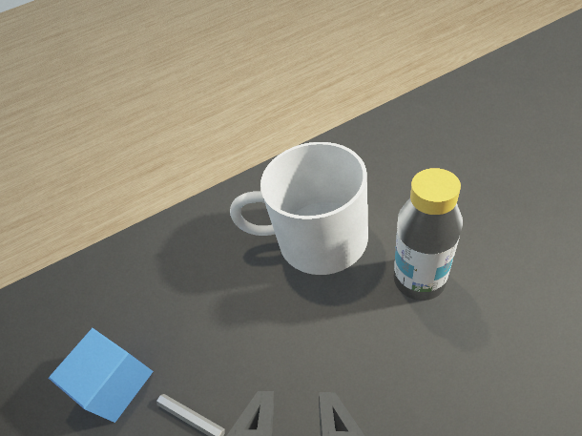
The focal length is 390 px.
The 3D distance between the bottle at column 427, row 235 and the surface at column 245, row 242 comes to 7.7 in.
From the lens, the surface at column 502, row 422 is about 10.6 in away.
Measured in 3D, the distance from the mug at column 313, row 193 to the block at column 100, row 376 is 9.8 in.
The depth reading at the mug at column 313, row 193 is 15.9 in.
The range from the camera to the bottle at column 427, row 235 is 10.5 in.
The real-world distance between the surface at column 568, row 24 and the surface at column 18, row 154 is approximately 90.6 in.
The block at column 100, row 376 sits 11.4 in from the camera.
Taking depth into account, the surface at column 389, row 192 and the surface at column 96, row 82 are 96.3 in apart.
